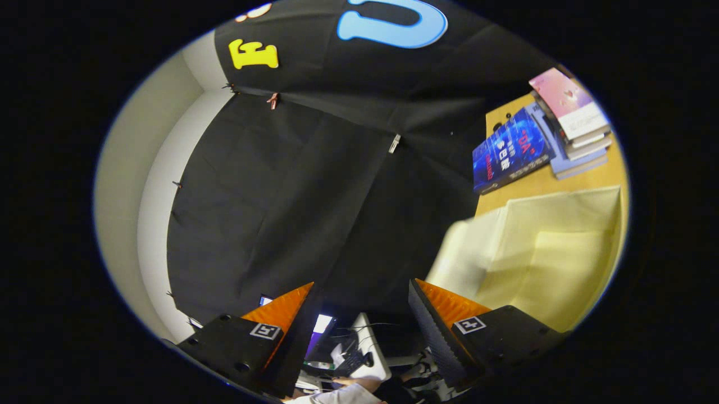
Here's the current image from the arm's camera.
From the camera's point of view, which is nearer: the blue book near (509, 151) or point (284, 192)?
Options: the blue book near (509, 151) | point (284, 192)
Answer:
the blue book near (509, 151)
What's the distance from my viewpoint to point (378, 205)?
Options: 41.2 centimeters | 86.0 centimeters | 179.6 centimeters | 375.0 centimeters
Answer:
86.0 centimeters
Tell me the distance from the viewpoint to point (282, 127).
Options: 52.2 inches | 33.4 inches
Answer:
33.4 inches
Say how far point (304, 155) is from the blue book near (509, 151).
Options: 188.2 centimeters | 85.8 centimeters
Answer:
85.8 centimeters
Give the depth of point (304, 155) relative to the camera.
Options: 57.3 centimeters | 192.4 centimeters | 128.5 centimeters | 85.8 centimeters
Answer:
85.8 centimeters
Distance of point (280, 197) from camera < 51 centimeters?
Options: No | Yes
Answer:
No
